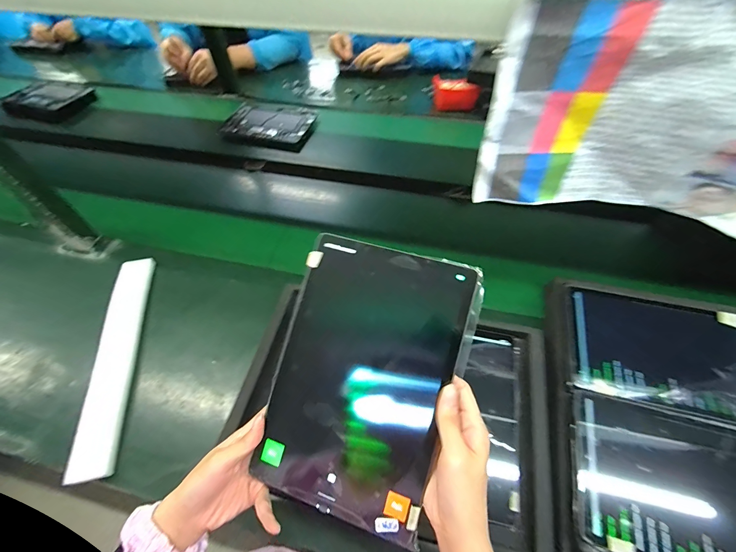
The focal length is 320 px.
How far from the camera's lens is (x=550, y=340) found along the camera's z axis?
1.832 ft

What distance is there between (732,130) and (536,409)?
1.222 feet

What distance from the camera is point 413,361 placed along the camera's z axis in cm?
30.9

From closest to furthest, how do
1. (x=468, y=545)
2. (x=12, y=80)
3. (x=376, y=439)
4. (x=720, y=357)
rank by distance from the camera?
1. (x=468, y=545)
2. (x=376, y=439)
3. (x=720, y=357)
4. (x=12, y=80)

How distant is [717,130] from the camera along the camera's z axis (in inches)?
11.26

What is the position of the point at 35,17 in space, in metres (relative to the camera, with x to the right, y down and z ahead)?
(-1.101, -0.856, 1.076)

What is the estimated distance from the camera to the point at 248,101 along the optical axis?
3.401 ft

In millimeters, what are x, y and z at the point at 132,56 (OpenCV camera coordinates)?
(-899, -838, 1238)

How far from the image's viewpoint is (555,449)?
0.43 meters

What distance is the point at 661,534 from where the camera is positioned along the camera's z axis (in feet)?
1.17

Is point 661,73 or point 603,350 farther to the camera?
point 603,350

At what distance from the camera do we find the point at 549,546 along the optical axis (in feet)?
1.22

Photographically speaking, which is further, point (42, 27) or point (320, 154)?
point (42, 27)

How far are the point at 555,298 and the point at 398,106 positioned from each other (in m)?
0.79

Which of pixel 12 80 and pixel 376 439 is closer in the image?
pixel 376 439

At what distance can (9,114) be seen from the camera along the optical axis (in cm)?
90.3

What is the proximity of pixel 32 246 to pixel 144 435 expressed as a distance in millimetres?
483

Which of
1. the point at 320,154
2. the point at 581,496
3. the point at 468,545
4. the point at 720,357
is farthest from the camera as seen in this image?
the point at 320,154

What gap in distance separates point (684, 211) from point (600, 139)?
148 millimetres

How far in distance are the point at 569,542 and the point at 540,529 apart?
29 mm

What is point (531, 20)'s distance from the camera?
256mm

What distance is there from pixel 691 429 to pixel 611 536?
182 millimetres

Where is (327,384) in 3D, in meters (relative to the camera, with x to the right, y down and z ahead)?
(-0.039, 0.105, 0.316)
